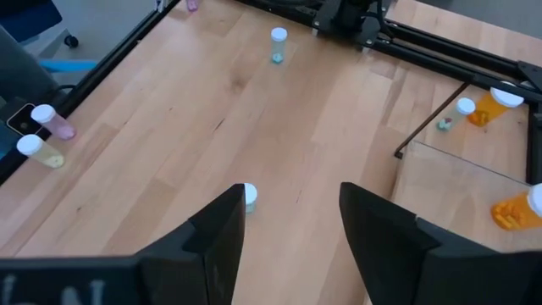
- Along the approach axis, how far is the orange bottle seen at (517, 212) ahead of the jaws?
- 0.187 metres
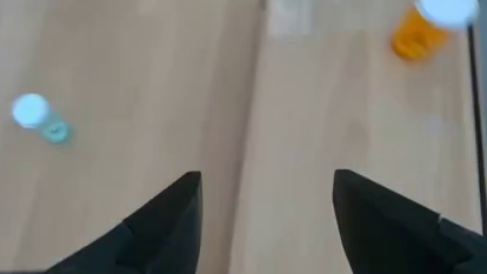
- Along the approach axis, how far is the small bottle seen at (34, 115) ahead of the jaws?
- 0.192 metres
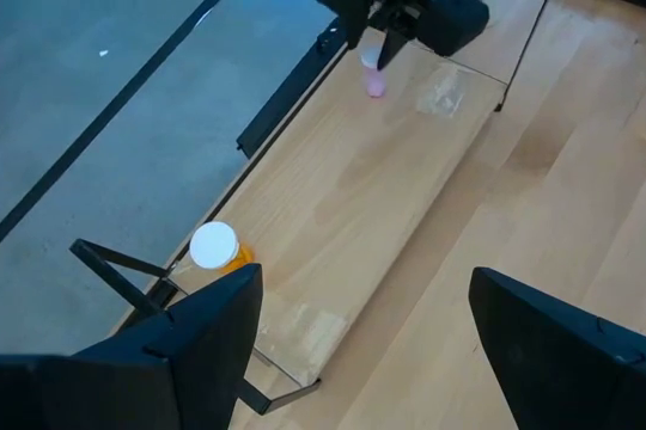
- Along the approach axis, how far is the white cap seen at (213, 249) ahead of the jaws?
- 0.236 metres
